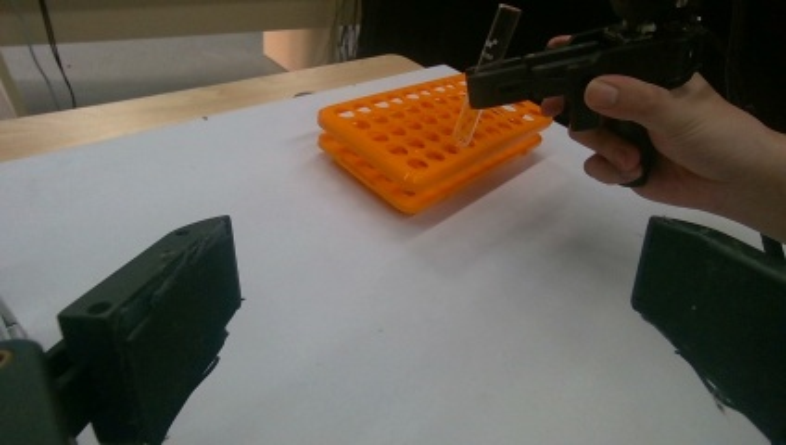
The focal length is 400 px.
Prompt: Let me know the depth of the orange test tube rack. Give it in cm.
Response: 33.5

